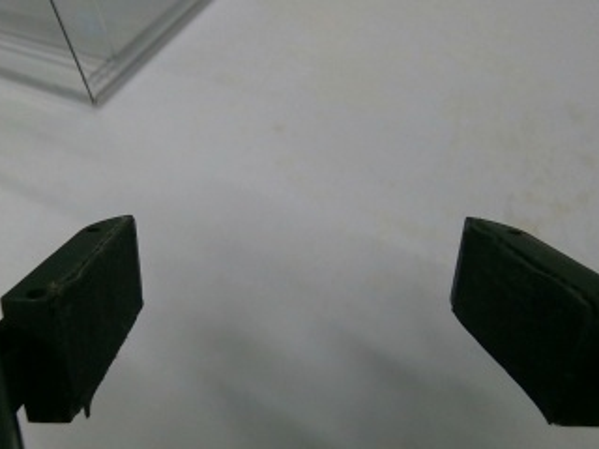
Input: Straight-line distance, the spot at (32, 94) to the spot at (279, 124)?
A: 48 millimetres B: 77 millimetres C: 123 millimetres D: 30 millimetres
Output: C
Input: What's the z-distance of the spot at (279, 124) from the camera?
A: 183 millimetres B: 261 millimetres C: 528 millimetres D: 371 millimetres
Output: A
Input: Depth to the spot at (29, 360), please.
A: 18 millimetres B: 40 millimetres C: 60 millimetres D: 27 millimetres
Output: C
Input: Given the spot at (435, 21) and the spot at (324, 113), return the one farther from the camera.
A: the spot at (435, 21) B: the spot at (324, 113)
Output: A
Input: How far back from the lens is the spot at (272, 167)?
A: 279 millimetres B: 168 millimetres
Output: B
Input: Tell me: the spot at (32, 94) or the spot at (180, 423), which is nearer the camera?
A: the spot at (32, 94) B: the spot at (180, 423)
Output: B
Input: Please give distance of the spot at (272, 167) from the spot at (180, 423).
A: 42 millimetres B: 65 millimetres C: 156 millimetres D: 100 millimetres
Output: D
